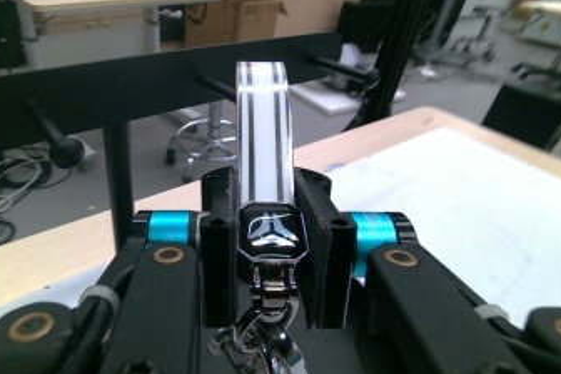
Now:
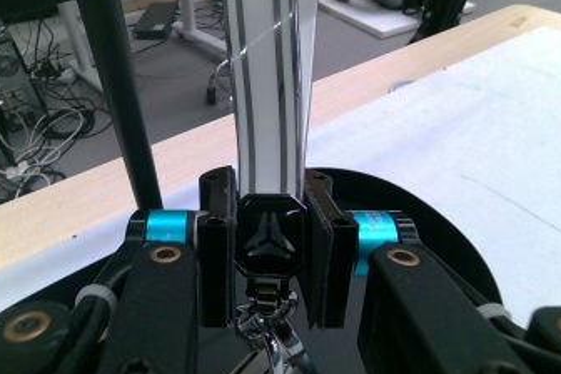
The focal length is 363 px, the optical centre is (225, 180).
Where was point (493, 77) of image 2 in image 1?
[405, 166]
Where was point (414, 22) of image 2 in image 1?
[356, 104]
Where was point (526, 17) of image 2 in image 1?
[433, 117]
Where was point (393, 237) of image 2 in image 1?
on the gripper
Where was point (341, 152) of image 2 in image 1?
hidden
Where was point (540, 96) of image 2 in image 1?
[438, 183]
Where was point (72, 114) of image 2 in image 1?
[29, 164]
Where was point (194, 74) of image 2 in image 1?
[155, 134]
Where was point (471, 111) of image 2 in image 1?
[387, 192]
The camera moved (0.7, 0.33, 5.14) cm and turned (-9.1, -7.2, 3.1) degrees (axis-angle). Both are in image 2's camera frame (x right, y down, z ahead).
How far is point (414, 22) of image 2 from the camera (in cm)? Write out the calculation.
In image 1: (356, 104)
Lens distortion: small
With the camera's turn undone = (356, 104) rotated by (9.1, 7.2, -3.1) degrees = (412, 26)
Disparity in y = 26 − 22 = 4 px, too small to triangulate
Depth ≈ 190.3 cm
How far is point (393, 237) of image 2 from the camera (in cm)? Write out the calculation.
In image 1: it moves with the camera, so can't triangulate
Depth ≈ 7.6 cm
